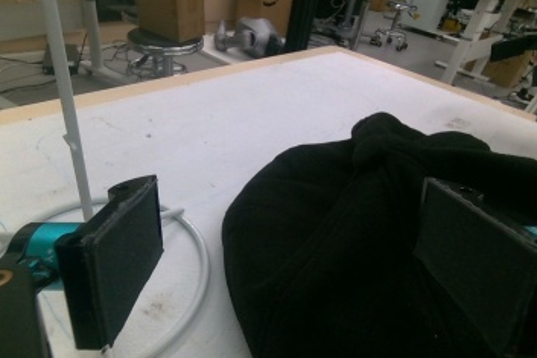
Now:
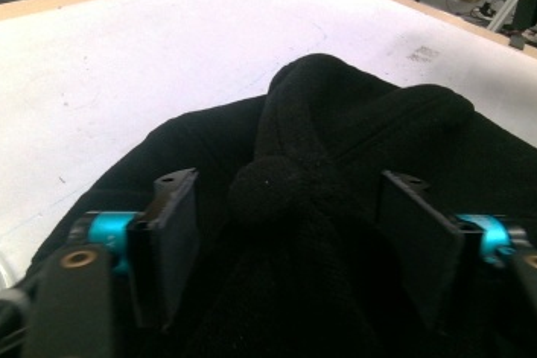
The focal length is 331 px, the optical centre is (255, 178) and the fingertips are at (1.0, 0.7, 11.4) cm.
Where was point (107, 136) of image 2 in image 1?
[234, 162]
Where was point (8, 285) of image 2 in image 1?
[196, 236]
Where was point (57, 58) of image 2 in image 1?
[194, 115]
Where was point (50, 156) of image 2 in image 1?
[202, 171]
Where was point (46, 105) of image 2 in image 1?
[193, 143]
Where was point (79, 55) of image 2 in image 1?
[207, 114]
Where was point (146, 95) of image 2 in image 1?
[255, 140]
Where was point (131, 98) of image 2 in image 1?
[245, 141]
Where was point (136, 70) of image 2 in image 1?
[245, 125]
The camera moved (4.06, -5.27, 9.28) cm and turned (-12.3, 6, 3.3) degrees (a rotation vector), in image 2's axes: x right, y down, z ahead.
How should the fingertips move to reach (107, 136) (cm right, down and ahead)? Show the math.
Match in image 1: (234, 162)
Lens distortion: small
With the camera's turn undone = (234, 162) rotated by (12.3, -6, -3.3) degrees = (194, 91)
Parallax in x = 194 − 107 = 87 px
Pixels from centre = 194 − 255 = -61 px
Depth = (focal length × move right − pixels from centre × move ahead) / parallax = (331 × 4.06 − (-61) × 9.28) / 87 = (1343.86 − (-566.08)) / 87 = 1909.94 / 87 = 22.0 cm
Right of the camera = (x − centre x) × depth / focal length = (107 − 255) × 22.0 / 331 = -9.8 cm
Down from the camera = (y − centre y) × depth / focal length = (136 − 178) × 22.0 / 331 = -2.8 cm
From the fingertips = (right, down, depth) − fingertips = (-9.8, -2.8, 22.0) − (1.0, 0.7, 11.4) = (-10.8, -3.5, 10.6) cm
Would the fingertips close on that exact spot? no
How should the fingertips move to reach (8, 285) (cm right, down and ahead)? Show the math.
Match in image 1: (196, 236)
Lens distortion: small
With the camera's turn undone = (196, 236) rotated by (12.3, -6, -3.3) degrees = (162, 169)
Parallax in x = 162 − 8 = 154 px
Pixels from centre = 162 − 255 = -93 px
Depth = (focal length × move right − pixels from centre × move ahead) / parallax = (331 × 4.06 − (-93) × 9.28) / 154 = (1343.86 − (-863.04)) / 154 = 2206.9 / 154 = 14.3 cm
Right of the camera ≈ -10.8 cm
Down from the camera ≈ 4.7 cm
From the fingertips = (right, down, depth) − fingertips = (-10.8, 4.7, 14.3) − (1.0, 0.7, 11.4) = (-11.8, 4.0, 2.9) cm
Would the fingertips close on that exact spot? no
